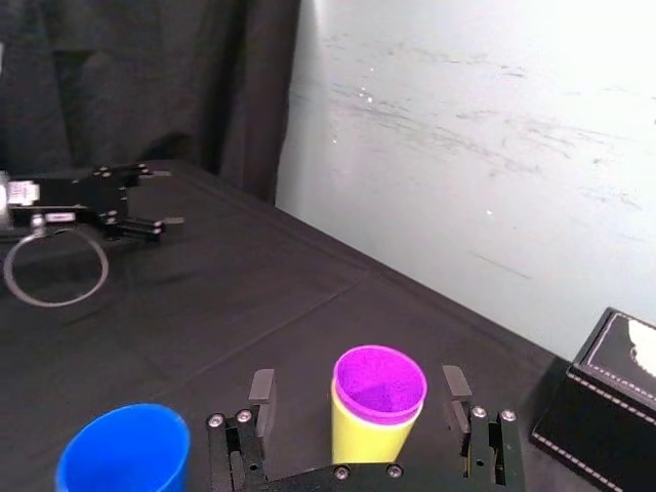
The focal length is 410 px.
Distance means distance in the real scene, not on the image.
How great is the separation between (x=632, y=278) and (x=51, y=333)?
0.773 m

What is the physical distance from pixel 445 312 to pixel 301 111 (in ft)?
2.242

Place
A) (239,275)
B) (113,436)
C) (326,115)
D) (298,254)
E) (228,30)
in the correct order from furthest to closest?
(326,115) > (228,30) > (298,254) > (239,275) > (113,436)

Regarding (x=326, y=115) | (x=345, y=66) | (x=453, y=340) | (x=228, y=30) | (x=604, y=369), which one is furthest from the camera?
(x=326, y=115)

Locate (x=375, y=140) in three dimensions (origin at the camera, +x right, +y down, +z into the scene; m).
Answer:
(0.095, -0.242, 0.875)

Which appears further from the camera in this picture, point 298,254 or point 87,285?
point 298,254

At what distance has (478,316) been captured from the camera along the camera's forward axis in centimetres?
51.8

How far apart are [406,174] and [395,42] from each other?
0.256 metres

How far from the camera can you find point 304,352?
0.423m

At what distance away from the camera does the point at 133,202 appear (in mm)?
686

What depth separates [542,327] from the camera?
730 millimetres

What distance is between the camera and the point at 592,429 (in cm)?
31.5

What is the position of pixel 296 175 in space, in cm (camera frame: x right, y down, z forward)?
(-9.4, -20.5, 107.8)

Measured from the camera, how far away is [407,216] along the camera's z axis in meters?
0.869

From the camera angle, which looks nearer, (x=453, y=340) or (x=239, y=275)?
(x=453, y=340)

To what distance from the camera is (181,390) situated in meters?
0.360

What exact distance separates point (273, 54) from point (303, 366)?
690 mm

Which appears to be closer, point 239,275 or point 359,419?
point 359,419

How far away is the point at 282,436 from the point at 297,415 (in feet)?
0.080

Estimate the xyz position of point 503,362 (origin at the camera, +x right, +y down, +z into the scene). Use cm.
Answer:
(19.1, 12.3, 44.8)

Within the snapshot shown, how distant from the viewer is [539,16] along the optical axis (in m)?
0.608

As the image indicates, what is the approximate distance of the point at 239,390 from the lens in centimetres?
36.9

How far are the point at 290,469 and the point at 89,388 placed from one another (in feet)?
0.622
